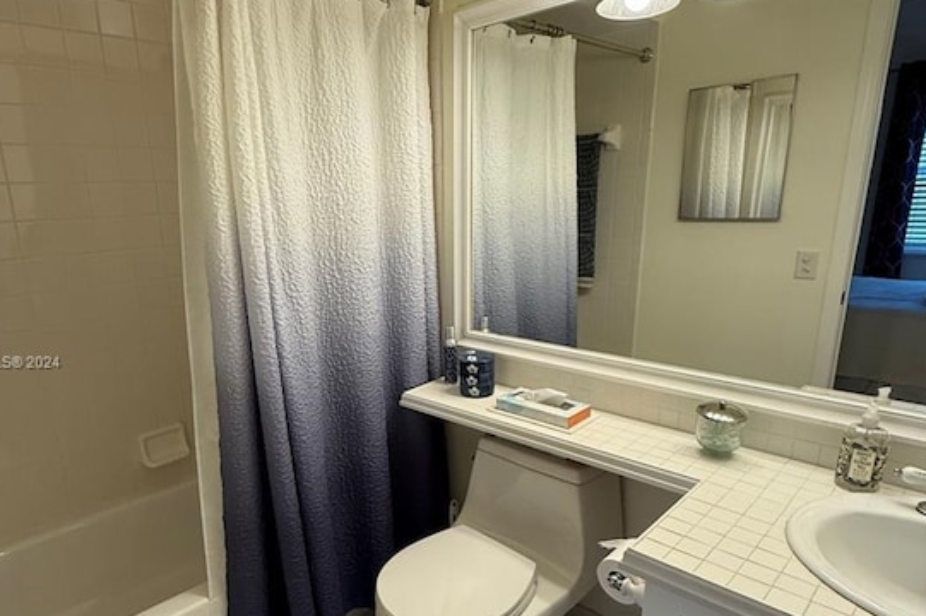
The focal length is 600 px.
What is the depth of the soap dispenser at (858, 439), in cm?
113.6
